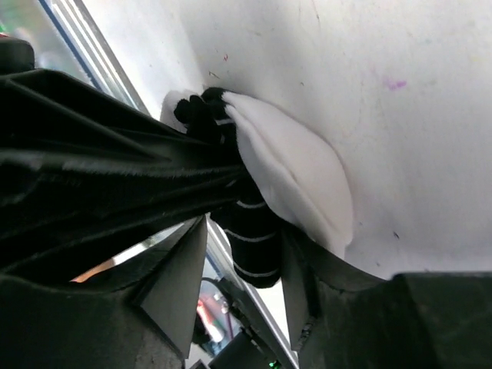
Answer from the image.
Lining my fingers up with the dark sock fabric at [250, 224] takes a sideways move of 0.005 m right.
